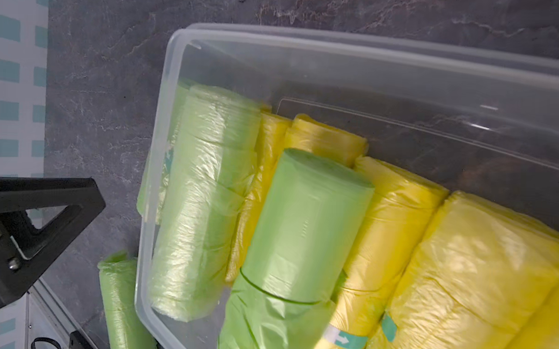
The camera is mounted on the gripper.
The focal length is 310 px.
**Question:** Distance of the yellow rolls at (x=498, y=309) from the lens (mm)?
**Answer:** 141 millimetres

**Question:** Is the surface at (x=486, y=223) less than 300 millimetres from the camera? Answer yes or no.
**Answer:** Yes

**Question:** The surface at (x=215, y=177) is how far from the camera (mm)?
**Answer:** 179 millimetres

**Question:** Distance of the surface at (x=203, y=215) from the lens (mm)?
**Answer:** 183 millimetres

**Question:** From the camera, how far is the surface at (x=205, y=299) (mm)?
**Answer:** 200 millimetres

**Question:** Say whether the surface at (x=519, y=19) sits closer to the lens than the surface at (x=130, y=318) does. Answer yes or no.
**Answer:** Yes

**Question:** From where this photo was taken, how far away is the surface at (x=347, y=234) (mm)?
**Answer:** 156 millimetres

